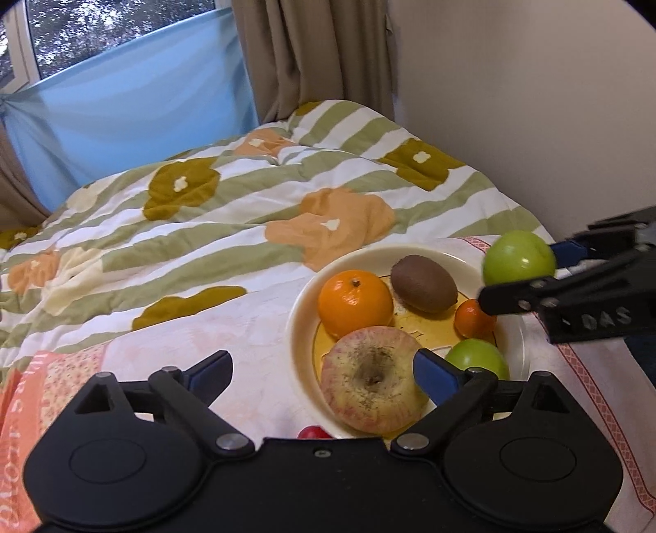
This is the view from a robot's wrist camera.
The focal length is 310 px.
### From the camera's viewpoint, is point (138, 85) closer in than the russet apple at (371, 379)?
nope

### From the camera's viewpoint, is point (420, 137) closer in than point (547, 224)?
nope

### From the camera's viewpoint, is point (259, 262) closer in than point (499, 288)?
nope

### What is the true 3D distance from the russet apple at (371, 379) to point (483, 160), in cm?
roughly 102.7 cm

### Let me know the depth of point (483, 160). [cm]
roughly 90.1 cm

### Distance of point (138, 85) relative to point (420, 137), in cm?
roughly 124.8 cm

### At what distance from the camera does point (94, 94) appear, in cm?
roughly 83.2 cm

### Distance of point (94, 94) relative to point (499, 288), in cm?
roughly 150.4 cm

